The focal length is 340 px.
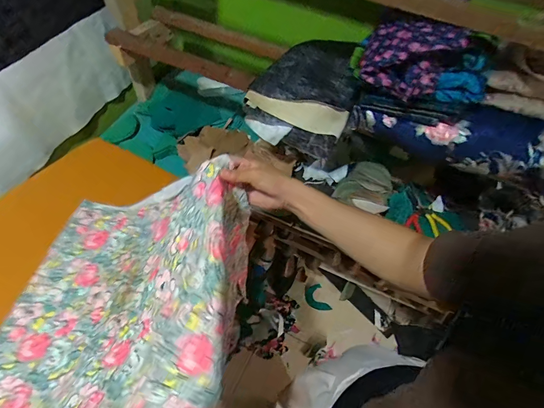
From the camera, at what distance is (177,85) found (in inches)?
41.33

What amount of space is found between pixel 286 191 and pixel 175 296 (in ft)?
0.68

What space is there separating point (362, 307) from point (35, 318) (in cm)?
106.3

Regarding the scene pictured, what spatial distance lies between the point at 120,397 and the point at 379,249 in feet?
1.20

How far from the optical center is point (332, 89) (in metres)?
0.69

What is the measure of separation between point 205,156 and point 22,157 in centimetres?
42.3

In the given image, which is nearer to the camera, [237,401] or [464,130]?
[464,130]

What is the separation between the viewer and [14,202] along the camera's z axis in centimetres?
79.8

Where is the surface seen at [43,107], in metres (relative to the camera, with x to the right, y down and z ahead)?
(-0.537, -0.226, 0.790)

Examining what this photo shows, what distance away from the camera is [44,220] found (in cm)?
82.9

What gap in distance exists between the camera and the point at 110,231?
645 mm

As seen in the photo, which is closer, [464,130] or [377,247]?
[377,247]

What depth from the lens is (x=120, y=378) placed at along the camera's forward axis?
16.77 inches

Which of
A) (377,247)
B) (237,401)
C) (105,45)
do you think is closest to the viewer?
(377,247)

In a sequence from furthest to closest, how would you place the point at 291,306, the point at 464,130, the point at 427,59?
the point at 291,306
the point at 464,130
the point at 427,59

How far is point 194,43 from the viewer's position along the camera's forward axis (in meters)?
1.11

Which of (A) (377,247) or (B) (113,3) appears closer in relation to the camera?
(A) (377,247)

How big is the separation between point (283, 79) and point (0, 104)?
1.954 ft

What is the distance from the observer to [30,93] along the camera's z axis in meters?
0.75

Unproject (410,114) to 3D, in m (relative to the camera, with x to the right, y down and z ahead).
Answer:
(0.236, -0.153, 0.572)

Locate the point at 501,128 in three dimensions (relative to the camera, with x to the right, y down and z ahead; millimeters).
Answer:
(378, -124, 555)

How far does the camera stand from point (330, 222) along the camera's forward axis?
1.512 feet

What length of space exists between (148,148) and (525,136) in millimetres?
828
